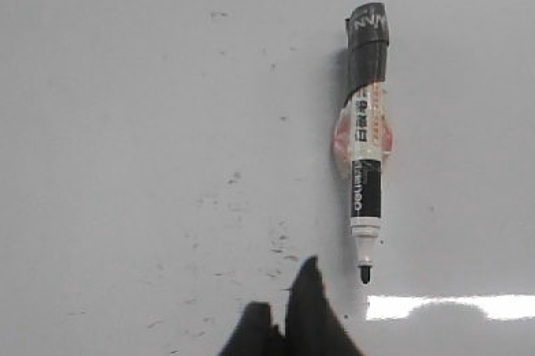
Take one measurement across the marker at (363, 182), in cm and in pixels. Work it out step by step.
Real span: about 13.5 cm
Opposite edges: (362, 281), (366, 4)
Span in pixels = sqrt((366 - 362)^2 + (281 - 4)^2) = 277 px
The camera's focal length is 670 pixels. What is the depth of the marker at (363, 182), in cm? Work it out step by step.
Distance = focal length * real span / span in pixels = 670 * 13.5 / 277 = 32.7 cm
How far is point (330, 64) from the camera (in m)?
0.35
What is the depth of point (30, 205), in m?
0.34
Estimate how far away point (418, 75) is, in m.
0.35
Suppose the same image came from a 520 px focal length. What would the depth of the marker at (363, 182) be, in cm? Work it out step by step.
Distance = focal length * real span / span in pixels = 520 * 13.5 / 277 = 25.3 cm
